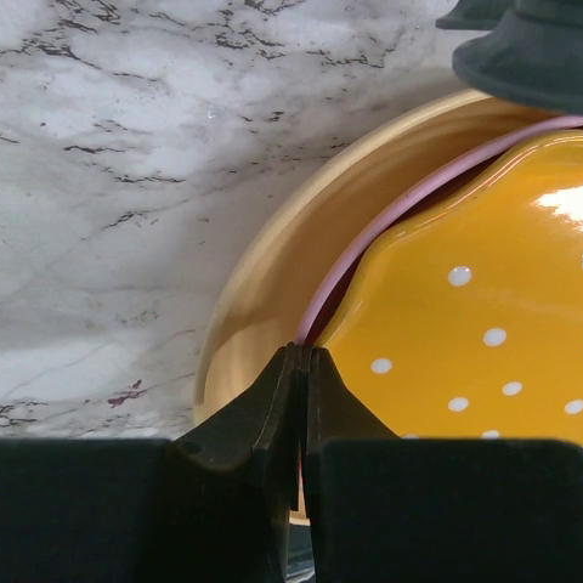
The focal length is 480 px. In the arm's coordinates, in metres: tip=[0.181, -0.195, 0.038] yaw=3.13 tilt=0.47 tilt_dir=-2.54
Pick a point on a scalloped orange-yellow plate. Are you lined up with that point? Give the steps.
Scalloped orange-yellow plate: pixel (536, 306)
Spot straight below the gripper: (285, 322)
Gap right in the picture ~ 0.083 m
Gap up in the picture ~ 0.003 m
Picture right, in the arm's axes = (cos(yaw), sin(yaw)) = (cos(3.13), sin(3.13)) = (-1.000, 0.012)
Picture up, in the arm's axes = (-sin(yaw), cos(yaw)) = (-0.012, -1.000)
Move = gap right * picture right + gap up * picture up = 0.083 * (-1.000, 0.012) + 0.003 * (-0.012, -1.000) = (-0.083, -0.002) m
New position = tip + move = (0.181, -0.195) + (-0.083, -0.002) = (0.098, -0.197) m
Distance to move = sqrt((-0.083)**2 + (-0.002)**2) = 0.083 m
Lined up (within 0.02 m)? 0.083 >= 0.02, so no
